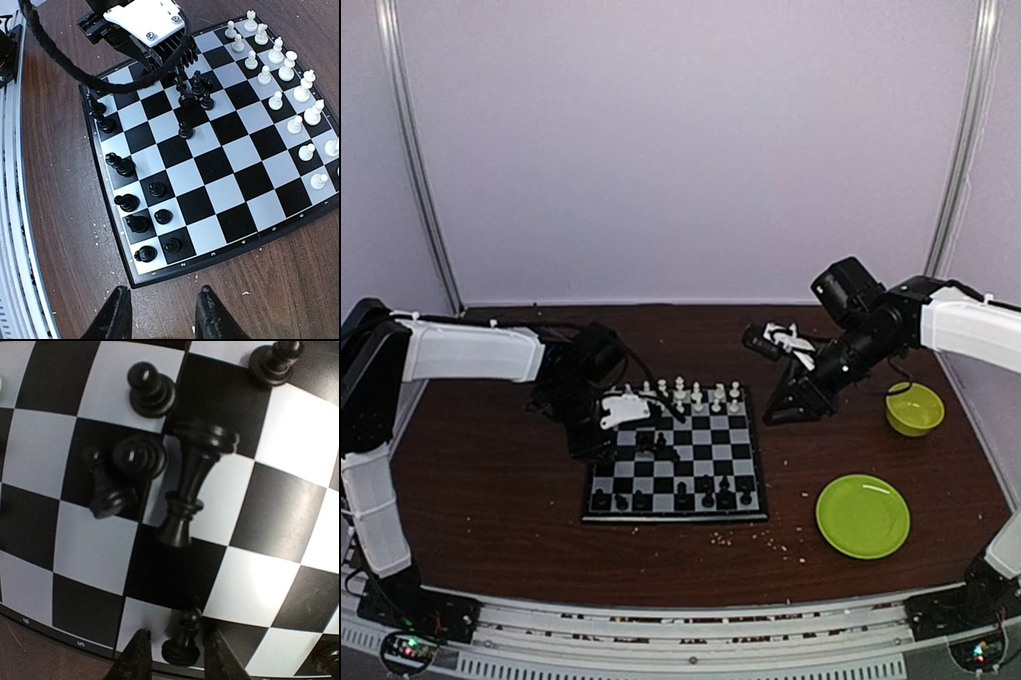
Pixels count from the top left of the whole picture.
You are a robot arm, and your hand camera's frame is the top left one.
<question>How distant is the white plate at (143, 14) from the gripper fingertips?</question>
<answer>203 mm</answer>
